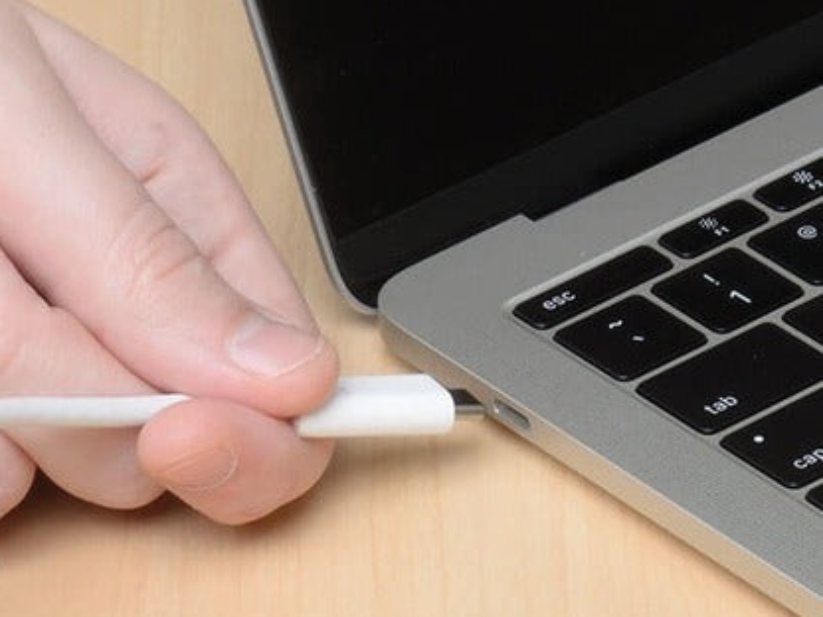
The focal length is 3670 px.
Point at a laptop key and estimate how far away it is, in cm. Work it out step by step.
Pixel: (592, 287)
Edge pixels: (521, 319), (665, 256)
Size in pixels = sqrt((665 - 521)^2 + (319 - 256)^2) = 157 px
Physical size: about 2.7 cm
Distance from the camera = focal length * physical size / size in pixels = 3670 * 2.7 / 157 = 63.1 cm
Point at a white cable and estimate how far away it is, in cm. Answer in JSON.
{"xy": [329, 420], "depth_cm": 60.7}
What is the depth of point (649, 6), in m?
0.654
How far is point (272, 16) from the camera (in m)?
0.617
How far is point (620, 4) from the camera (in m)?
0.651
